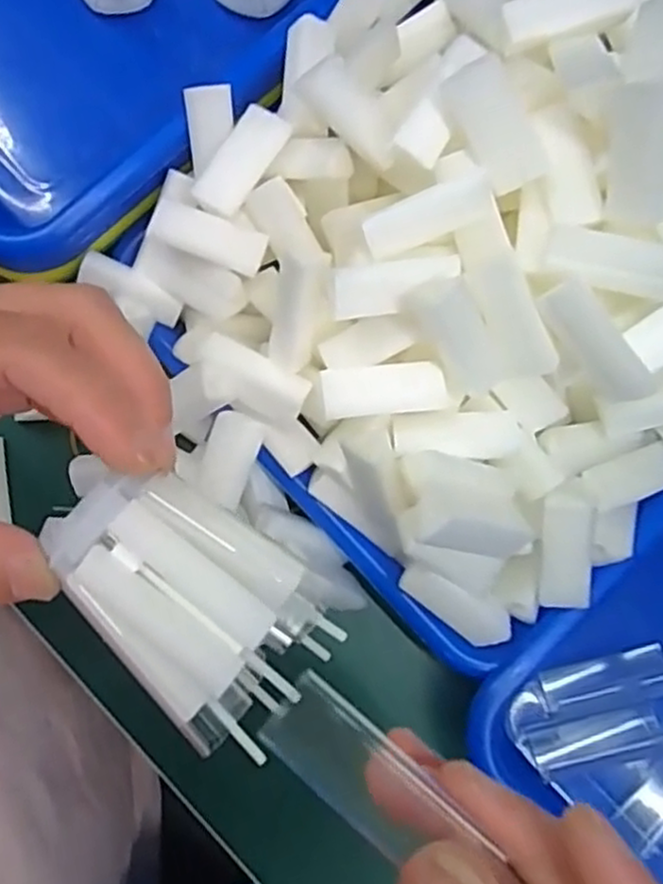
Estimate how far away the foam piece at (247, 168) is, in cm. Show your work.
Opposite edges: (274, 113), (204, 210)
Actual span ~ 4.7 cm
Span in pixels = sqrt((274 - 204)**2 + (210 - 113)**2) = 120 px
Focal length ~ 730 px
Distance from the camera = focal length * actual span / span in pixels = 730 * 4.7 / 120 = 28.6 cm
